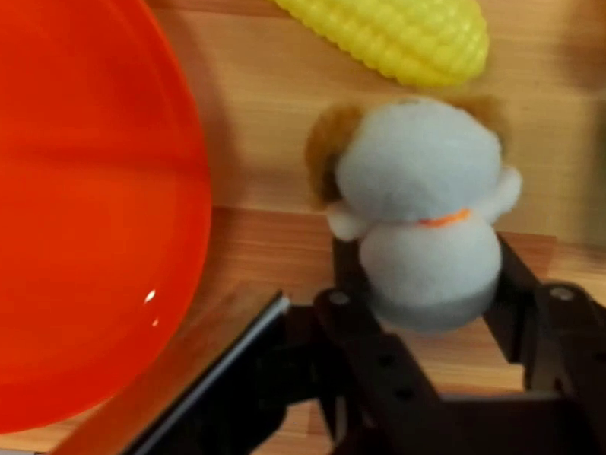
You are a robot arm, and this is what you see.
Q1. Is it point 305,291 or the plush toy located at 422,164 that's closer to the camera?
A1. the plush toy located at 422,164

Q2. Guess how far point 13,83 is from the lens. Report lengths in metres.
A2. roughly 0.183 m

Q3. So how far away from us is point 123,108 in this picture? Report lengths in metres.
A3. roughly 0.182 m

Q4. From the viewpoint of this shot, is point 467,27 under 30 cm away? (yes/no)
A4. yes

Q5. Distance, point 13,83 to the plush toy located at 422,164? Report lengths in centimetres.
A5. roughly 13.6 cm

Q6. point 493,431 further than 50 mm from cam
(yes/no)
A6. yes

